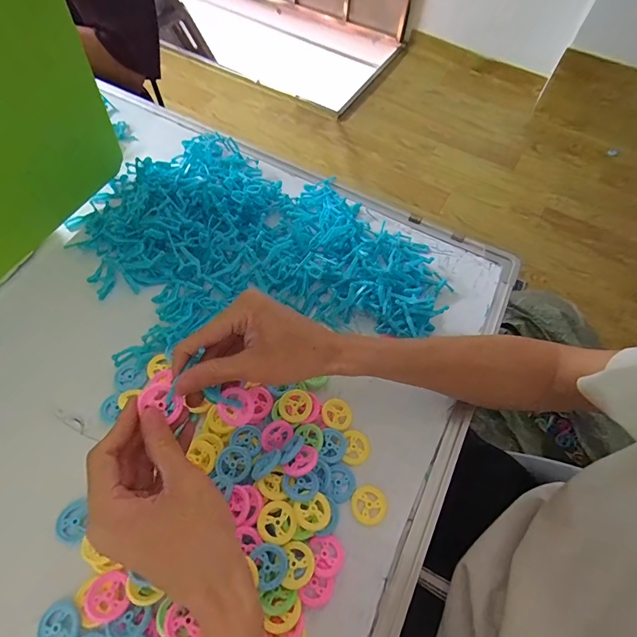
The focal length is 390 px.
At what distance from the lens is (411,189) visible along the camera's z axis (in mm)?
1294

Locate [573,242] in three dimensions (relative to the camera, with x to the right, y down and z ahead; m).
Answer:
(0.786, -0.233, 1.203)

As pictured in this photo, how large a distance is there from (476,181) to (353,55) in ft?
3.199

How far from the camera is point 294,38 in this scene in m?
1.957

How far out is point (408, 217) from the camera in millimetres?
514

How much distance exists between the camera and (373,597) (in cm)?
29.3

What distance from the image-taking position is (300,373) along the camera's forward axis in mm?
292

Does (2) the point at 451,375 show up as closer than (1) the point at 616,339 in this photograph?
Yes

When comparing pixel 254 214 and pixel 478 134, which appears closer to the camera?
pixel 254 214

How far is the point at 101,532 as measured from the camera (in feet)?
0.689

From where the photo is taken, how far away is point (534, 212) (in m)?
1.250

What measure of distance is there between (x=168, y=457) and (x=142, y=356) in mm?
164

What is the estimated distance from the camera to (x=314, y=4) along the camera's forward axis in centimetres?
177.5

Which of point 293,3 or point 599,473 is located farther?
point 293,3

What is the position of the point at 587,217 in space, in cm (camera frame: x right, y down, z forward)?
(85.9, -32.1, 124.4)

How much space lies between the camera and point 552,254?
117.8cm

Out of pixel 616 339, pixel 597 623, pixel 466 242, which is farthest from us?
pixel 616 339

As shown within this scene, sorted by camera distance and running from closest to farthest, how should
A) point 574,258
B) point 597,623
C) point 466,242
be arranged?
point 597,623, point 466,242, point 574,258

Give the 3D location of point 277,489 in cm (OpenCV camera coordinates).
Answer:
(-3.2, 13.5, 30.9)

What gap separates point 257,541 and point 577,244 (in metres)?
1.304

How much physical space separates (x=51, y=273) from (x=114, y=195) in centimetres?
13.3

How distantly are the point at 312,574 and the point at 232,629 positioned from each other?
96 mm

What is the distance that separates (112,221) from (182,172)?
0.104 meters
